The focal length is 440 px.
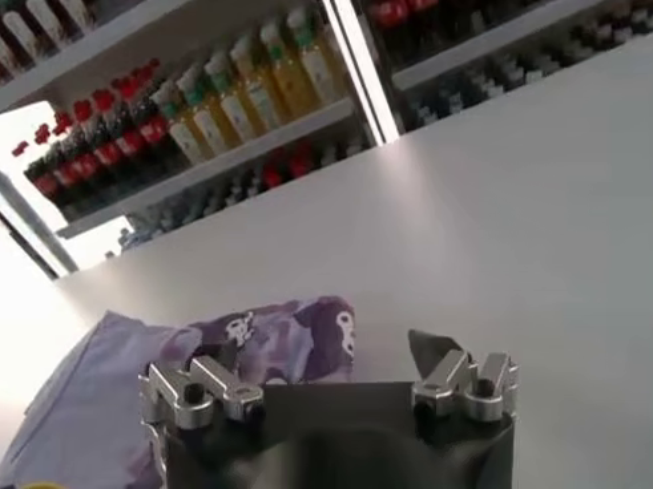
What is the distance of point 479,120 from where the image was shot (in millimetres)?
441

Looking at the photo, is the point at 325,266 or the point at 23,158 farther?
the point at 23,158

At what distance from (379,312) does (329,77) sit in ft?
2.615

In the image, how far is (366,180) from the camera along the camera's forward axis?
1.447 ft

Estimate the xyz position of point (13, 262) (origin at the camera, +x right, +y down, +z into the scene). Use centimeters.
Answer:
(-155.7, 8.9, 210.5)

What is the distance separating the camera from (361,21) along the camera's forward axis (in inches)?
32.41

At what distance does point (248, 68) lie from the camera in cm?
97.6

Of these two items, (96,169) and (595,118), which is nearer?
(595,118)

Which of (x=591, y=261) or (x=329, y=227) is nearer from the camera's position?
(x=591, y=261)

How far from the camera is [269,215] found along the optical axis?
47.6 cm

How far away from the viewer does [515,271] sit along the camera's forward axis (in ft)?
0.858

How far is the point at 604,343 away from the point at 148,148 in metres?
1.092

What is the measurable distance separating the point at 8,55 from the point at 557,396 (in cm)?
127.5

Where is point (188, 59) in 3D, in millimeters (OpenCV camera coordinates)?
(-392, -525, 1218)

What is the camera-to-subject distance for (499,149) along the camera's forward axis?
380mm

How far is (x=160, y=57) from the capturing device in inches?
49.77

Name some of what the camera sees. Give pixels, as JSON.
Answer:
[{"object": "shirt", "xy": [132, 386]}]

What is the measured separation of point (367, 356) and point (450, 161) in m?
0.222
